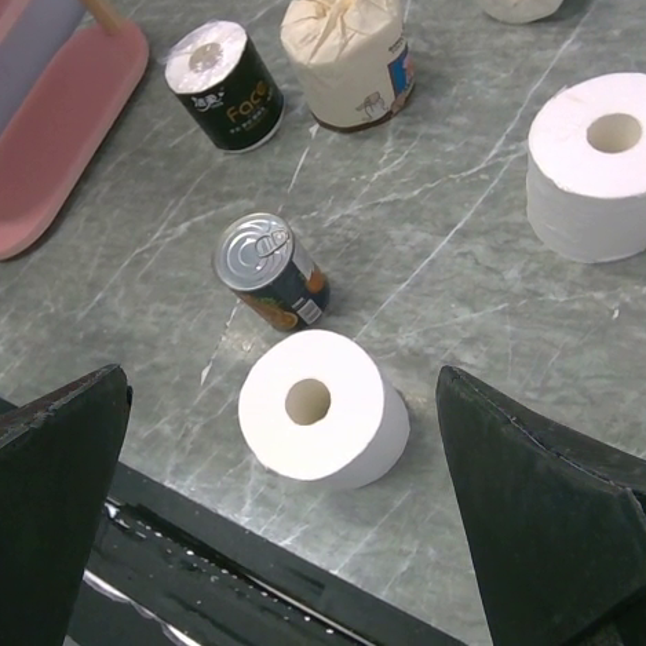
- Swinging the camera left or right: which one points it more away from the white paper towel roll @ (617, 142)?
- Left
- Would cropping away the left half of the photo leave the white paper towel roll in it?
- Yes
